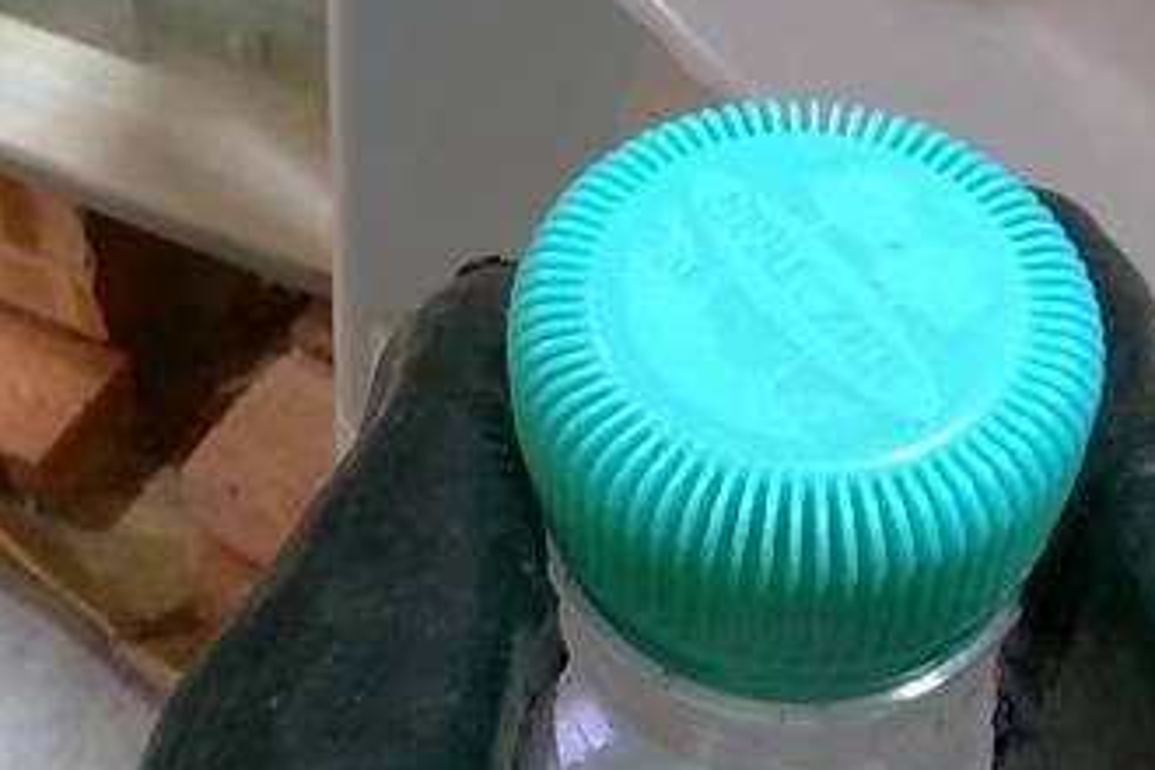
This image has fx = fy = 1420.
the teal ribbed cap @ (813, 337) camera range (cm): 7
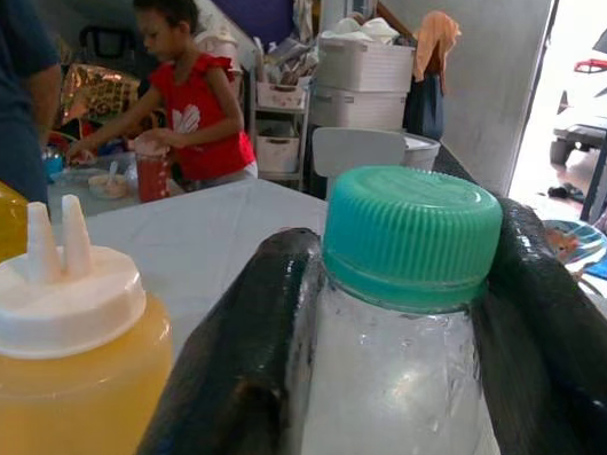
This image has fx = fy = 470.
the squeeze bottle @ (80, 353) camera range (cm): 12
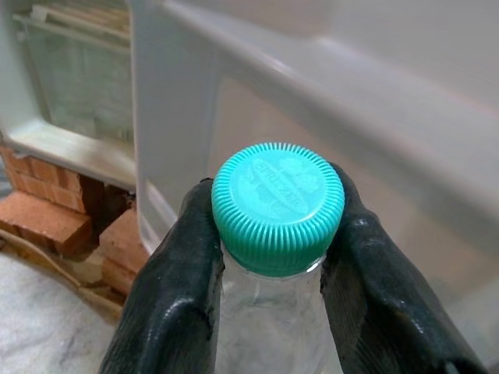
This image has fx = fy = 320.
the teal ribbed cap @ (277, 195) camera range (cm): 7
